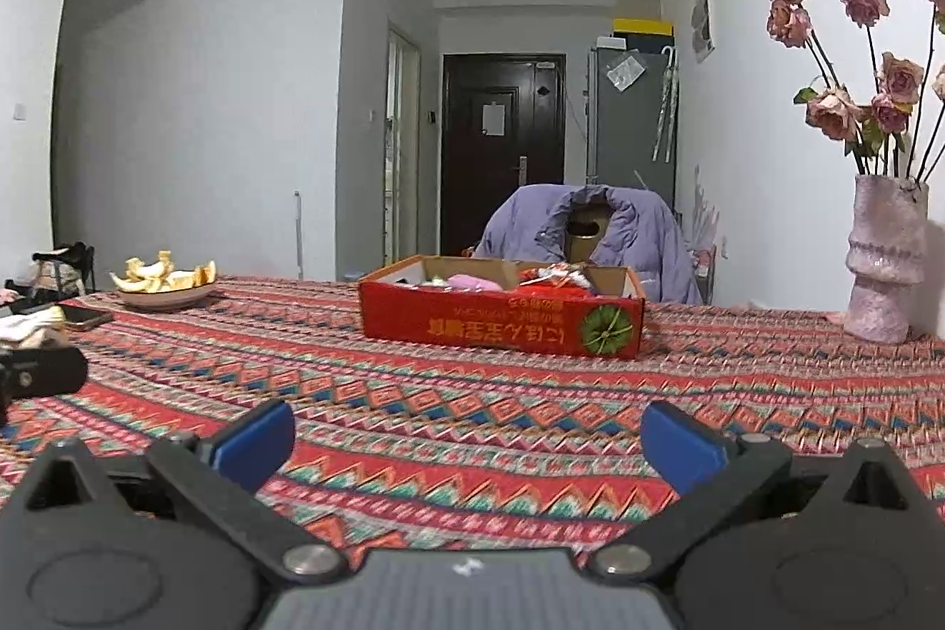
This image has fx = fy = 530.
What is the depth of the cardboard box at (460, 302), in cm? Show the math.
Actual size ≈ 32.0 cm
Opposite edges: (359, 296), (642, 314)
Size in pixels = sqrt((642 - 359)^2 + (314 - 296)^2) = 284 px
Distance from the camera = focal length * actual size / size in pixels = 530 * 32.0 / 284 = 59.7 cm
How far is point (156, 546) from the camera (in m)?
0.05
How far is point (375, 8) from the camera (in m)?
3.26
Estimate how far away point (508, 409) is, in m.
0.44
